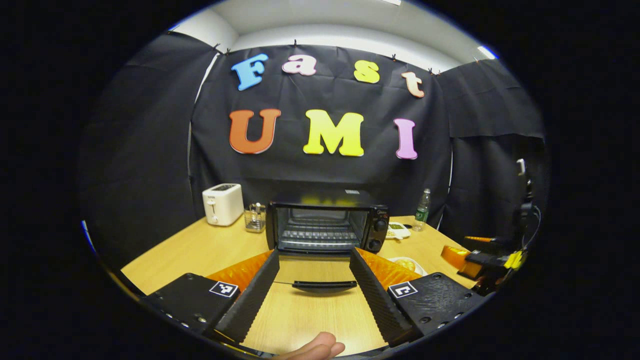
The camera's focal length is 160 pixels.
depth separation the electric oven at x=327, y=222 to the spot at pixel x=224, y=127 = 7.1in
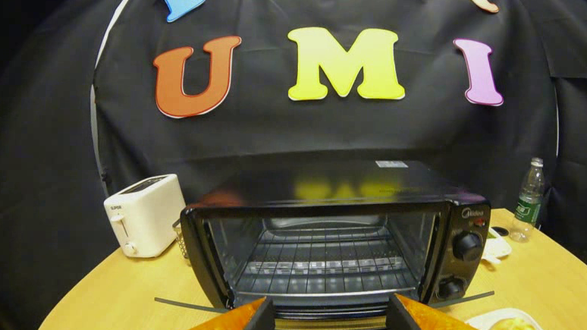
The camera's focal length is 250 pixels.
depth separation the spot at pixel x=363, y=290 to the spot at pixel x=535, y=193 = 1.9in
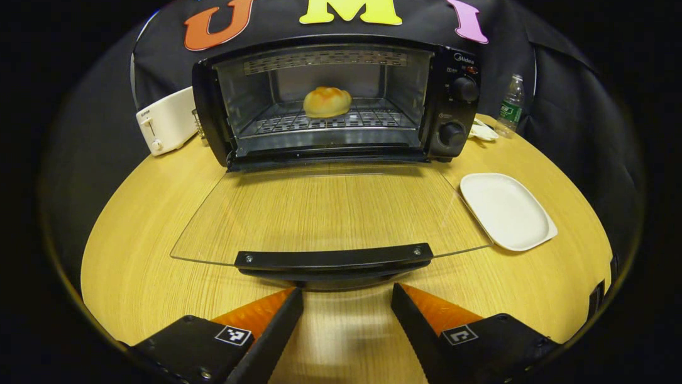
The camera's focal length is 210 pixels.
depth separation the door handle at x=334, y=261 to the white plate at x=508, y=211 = 2.4in
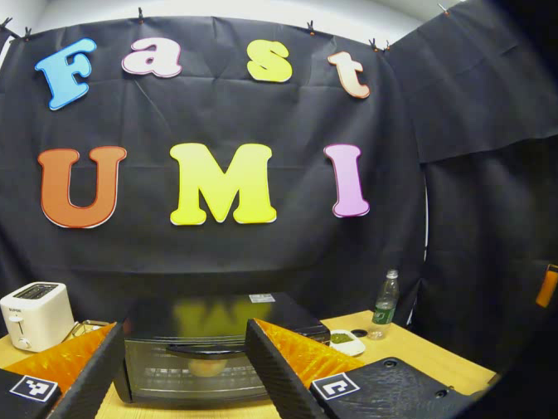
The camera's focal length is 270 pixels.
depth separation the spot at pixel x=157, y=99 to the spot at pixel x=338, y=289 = 6.6in
